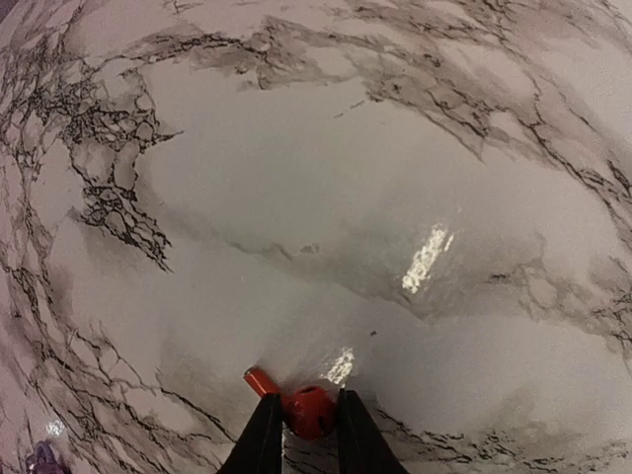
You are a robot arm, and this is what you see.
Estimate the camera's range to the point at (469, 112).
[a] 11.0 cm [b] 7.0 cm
[a]
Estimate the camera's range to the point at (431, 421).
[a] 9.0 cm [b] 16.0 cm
[a]
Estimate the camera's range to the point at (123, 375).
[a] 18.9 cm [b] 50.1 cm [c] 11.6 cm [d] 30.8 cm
[c]
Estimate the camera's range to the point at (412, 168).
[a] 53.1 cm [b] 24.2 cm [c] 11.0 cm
[c]
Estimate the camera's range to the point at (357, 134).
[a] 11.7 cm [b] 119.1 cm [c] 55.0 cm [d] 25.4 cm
[a]
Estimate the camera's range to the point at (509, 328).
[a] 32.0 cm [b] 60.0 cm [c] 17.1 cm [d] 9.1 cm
[d]
